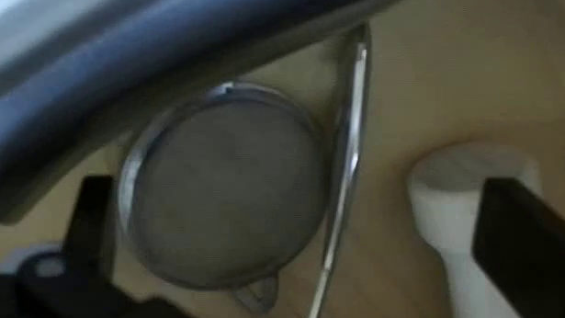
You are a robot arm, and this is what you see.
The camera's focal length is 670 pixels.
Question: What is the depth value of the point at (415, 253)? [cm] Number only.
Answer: 25.0

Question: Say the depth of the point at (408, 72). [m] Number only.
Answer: 0.229

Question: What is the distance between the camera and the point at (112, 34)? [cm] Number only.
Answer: 12.0

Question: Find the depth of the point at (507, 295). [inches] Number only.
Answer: 6.3

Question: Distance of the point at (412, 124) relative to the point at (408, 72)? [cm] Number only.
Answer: 1.8

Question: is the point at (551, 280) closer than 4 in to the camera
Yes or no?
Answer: No

